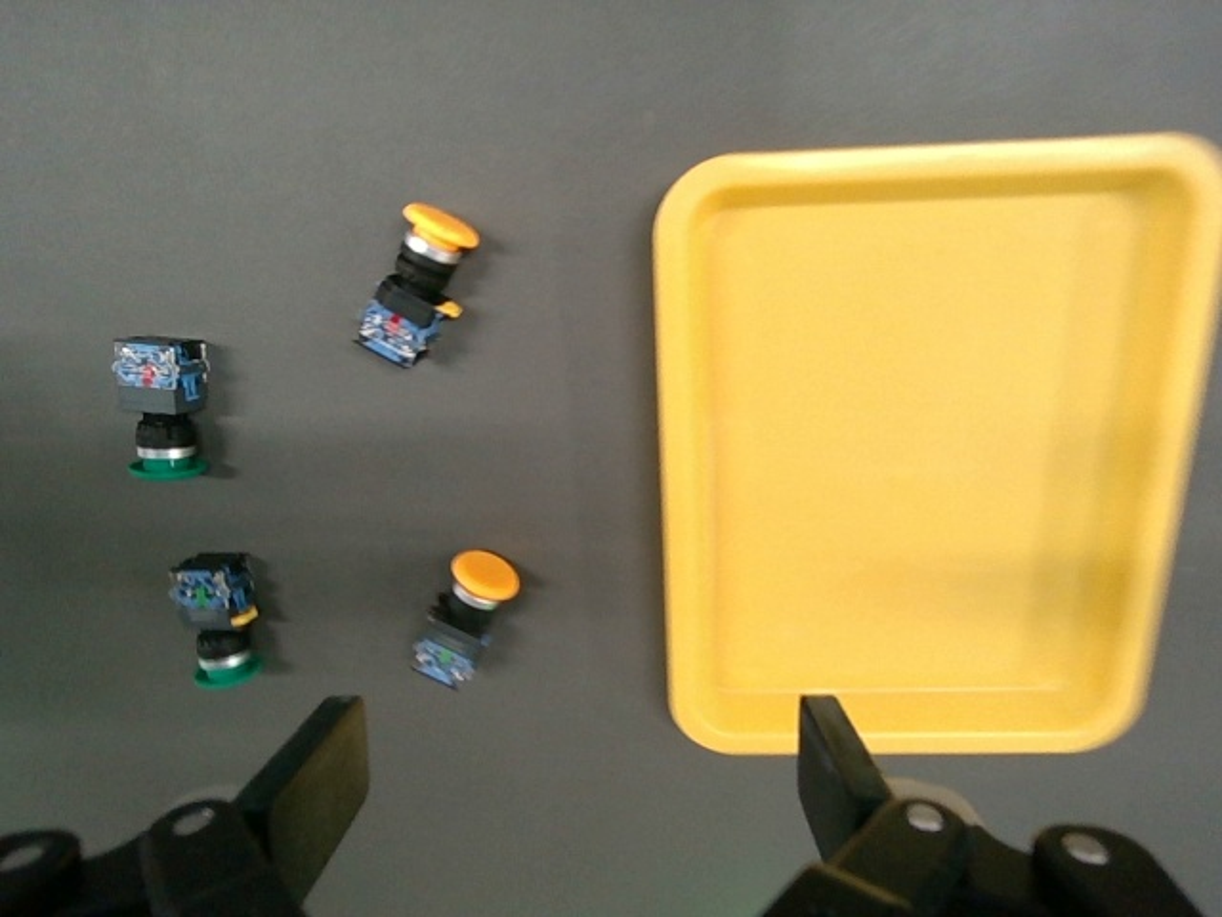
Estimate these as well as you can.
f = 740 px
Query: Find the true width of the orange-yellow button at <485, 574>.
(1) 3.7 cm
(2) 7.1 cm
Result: 1
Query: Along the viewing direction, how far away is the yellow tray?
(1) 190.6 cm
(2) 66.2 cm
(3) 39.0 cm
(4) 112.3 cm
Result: 3
